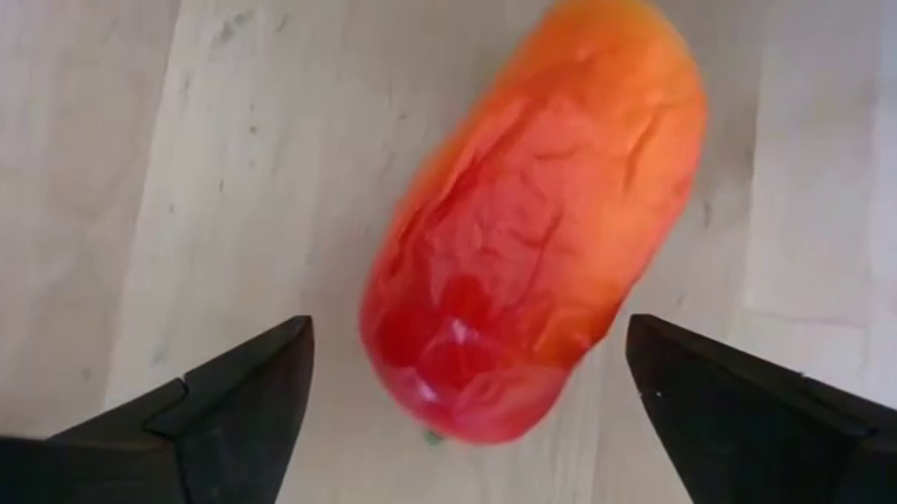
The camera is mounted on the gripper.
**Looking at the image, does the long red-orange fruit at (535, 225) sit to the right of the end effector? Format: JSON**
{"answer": true}

